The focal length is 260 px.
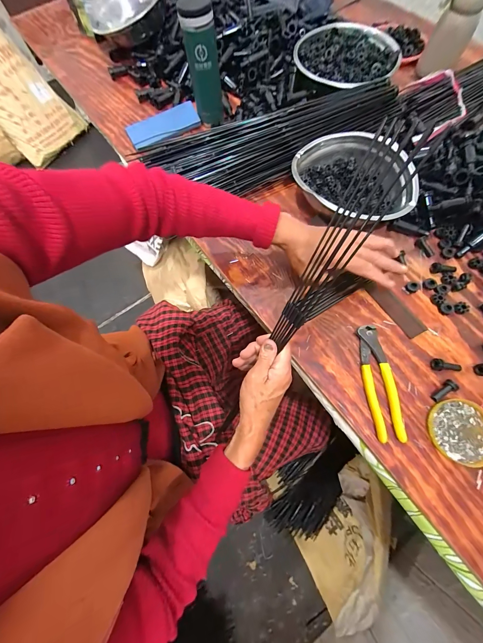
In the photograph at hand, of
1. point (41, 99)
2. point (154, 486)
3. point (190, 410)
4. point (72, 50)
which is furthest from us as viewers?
point (41, 99)

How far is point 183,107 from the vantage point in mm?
594

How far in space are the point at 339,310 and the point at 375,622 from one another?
38.98 inches

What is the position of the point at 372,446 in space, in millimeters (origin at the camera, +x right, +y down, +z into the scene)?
(183, 174, 356)

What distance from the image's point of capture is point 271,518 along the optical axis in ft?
3.05

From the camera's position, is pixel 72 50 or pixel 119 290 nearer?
pixel 72 50

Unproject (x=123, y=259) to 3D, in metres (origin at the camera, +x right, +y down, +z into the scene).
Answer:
(-0.584, -0.309, 1.270)

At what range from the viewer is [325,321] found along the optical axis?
417mm

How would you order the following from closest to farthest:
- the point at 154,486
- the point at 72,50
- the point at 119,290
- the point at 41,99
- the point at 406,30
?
the point at 154,486, the point at 406,30, the point at 72,50, the point at 119,290, the point at 41,99

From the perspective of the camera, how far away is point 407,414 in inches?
14.37

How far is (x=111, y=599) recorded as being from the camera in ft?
0.55

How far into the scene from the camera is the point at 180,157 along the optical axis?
52.7 cm

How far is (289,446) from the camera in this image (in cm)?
54.4

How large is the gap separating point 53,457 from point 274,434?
44.2cm

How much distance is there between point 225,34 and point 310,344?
0.76 m

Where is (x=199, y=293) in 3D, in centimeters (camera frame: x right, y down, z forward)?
(-12.7, -8.5, 77.0)

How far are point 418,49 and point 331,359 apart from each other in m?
0.84

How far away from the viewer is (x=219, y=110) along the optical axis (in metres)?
0.58

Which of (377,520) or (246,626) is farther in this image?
(246,626)

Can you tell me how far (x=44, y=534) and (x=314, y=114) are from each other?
2.266 ft

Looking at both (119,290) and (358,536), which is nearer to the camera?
(358,536)

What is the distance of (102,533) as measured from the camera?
0.19 meters

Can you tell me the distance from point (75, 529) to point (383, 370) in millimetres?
392
